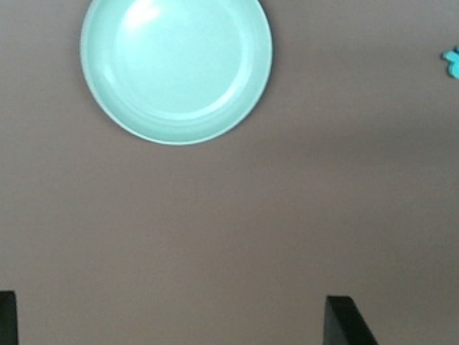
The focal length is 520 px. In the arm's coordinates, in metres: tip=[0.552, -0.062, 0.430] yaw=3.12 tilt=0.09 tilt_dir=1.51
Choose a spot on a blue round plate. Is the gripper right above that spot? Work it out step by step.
Blue round plate: pixel (175, 34)
Going straight down, the gripper lands at: (197, 112)
Gap right in the picture ≈ -0.022 m
Gap up in the picture ≈ 0.087 m
Picture right, in the arm's axes = (cos(yaw), sin(yaw)) = (cos(3.12), sin(3.12)) = (-1.000, 0.022)
Picture up, in the arm's axes = (-sin(yaw), cos(yaw)) = (-0.022, -1.000)
Move = gap right × picture right + gap up × picture up = -0.022 × (-1.000, 0.022) + 0.087 × (-0.022, -1.000) = (0.020, -0.087) m
Target = tip + move = (0.552, -0.062) + (0.020, -0.087) = (0.572, -0.149) m
Distance to move = √(0.020² + (-0.087)²) = 0.089 m
Lined up (within 0.02 m)? 0.089 ≥ 0.02, so no
